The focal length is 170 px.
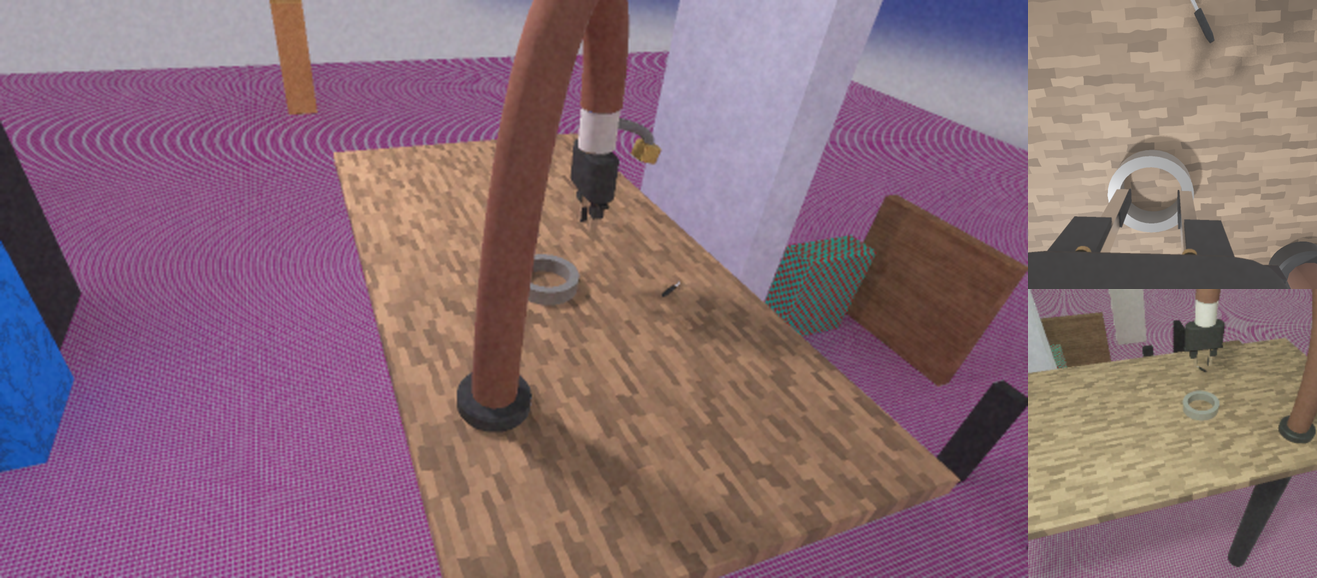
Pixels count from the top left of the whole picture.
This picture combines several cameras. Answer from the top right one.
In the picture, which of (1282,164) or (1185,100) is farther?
(1282,164)

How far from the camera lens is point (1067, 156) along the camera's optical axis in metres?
0.218

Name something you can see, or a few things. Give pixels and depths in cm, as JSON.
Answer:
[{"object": "plug", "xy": [1203, 22], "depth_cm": 17.6}]

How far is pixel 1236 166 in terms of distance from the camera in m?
0.227

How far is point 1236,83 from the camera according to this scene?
0.200 m

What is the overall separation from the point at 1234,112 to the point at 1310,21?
121 millimetres

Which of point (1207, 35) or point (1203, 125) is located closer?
point (1207, 35)

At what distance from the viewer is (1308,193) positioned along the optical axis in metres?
0.241

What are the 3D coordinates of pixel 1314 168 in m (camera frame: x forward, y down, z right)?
(0.231, 0.032, 0.188)

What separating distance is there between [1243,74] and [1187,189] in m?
0.147

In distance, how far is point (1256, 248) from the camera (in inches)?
10.38

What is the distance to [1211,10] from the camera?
180mm

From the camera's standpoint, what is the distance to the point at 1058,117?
205 millimetres

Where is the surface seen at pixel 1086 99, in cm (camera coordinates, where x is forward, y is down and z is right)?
(20.0, -5.1, -10.0)

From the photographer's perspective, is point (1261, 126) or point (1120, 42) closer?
point (1120, 42)

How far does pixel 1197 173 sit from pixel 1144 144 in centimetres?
8.0

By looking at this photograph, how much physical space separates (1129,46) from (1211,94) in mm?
104

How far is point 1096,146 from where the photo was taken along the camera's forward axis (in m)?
0.215
